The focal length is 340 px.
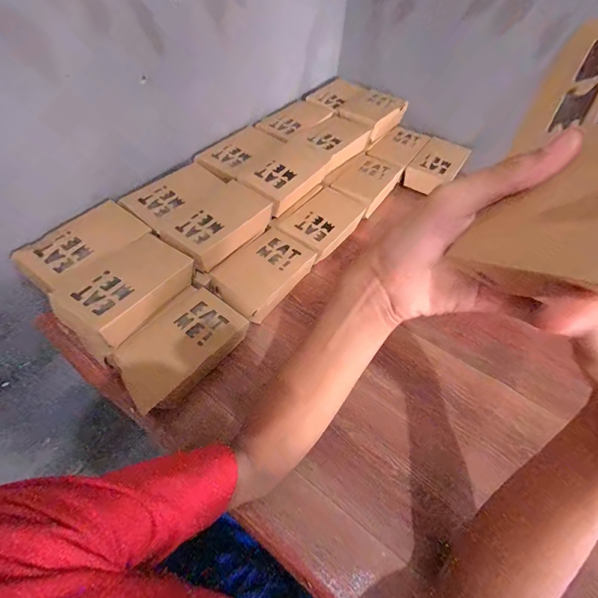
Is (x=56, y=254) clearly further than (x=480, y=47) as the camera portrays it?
No

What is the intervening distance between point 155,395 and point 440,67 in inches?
31.91

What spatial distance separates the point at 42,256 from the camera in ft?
1.42

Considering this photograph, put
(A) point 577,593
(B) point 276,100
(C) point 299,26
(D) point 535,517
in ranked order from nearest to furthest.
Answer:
(D) point 535,517 → (A) point 577,593 → (C) point 299,26 → (B) point 276,100

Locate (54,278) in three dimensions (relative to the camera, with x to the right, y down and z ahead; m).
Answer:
(-0.298, -0.024, 0.412)

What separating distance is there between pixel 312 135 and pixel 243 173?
0.592 feet

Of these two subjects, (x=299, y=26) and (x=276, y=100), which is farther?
(x=276, y=100)

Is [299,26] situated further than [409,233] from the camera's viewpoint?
Yes

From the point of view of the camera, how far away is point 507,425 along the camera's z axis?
16.35 inches

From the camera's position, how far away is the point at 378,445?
41.4cm

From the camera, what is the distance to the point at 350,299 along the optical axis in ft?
0.81

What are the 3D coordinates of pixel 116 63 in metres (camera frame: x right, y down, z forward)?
(-0.253, -0.325, 0.467)

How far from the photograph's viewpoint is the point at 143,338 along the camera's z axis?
0.42 meters

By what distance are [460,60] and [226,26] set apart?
463mm

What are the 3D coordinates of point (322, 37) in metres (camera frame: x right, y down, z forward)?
(0.048, -0.539, 0.697)

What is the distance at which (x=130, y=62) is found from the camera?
0.48m

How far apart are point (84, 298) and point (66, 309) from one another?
0.86 inches

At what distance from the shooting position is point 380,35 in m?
0.71

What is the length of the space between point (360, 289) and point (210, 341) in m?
0.26

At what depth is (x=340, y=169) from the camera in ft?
2.21

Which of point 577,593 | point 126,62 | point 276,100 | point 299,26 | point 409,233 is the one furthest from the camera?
point 276,100

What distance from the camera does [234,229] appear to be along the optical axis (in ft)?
1.55

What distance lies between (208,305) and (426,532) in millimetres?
361
